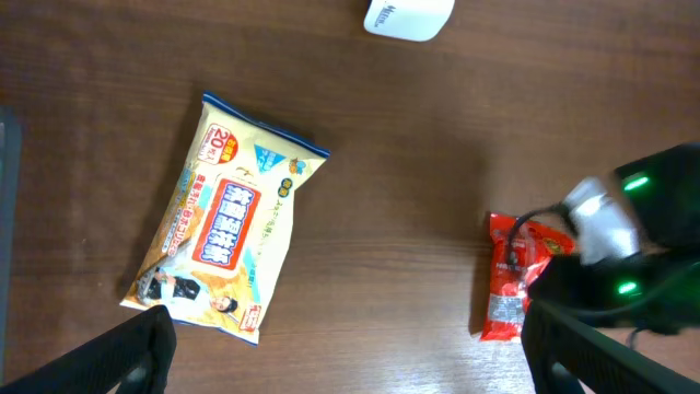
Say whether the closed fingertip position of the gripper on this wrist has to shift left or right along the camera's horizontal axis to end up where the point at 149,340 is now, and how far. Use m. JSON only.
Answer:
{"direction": "left", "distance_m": 0.047}

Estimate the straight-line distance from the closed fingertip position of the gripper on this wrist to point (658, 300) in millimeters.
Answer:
285

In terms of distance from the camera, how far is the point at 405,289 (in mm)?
426

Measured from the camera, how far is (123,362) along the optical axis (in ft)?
0.244

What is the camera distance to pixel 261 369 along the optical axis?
0.384m

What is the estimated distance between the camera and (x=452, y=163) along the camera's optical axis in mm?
445

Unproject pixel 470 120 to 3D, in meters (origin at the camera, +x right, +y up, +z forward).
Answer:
(0.154, 0.099, 0.453)

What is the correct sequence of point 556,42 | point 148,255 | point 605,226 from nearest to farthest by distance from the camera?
point 605,226 < point 148,255 < point 556,42

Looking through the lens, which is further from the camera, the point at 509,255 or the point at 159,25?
the point at 509,255

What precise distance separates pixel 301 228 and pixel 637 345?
20.45 inches

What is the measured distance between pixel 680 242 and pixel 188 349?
17.06 inches

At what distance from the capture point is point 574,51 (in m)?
0.497

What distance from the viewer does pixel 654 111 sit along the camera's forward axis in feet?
1.744

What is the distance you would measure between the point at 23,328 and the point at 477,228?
49.2cm

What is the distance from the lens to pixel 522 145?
1.546 ft

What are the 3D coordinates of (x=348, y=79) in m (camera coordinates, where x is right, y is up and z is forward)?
(-0.002, 0.139, 0.414)

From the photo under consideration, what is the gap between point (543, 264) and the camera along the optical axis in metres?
0.430

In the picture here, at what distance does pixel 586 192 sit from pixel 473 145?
0.471ft

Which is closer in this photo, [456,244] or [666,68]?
[456,244]

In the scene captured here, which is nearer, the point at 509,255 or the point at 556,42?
the point at 509,255

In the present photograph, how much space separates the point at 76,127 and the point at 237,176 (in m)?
0.166

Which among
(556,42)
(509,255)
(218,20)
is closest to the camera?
(218,20)

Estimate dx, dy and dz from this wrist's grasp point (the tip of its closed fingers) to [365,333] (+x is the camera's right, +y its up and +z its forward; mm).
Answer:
(19, -124, 318)

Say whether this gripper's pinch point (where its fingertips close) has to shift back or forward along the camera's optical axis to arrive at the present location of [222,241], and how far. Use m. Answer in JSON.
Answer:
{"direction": "forward", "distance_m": 0.253}

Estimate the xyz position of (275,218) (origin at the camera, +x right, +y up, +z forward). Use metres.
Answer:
(-0.077, -0.021, 0.367)

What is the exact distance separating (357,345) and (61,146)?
37.0 centimetres

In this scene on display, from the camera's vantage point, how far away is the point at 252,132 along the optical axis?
1.165ft
